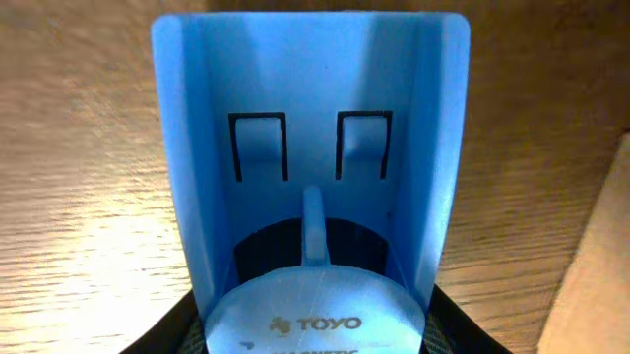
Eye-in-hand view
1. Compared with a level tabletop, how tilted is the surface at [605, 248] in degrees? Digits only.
1
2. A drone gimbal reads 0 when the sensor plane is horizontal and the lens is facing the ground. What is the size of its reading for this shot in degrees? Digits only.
26
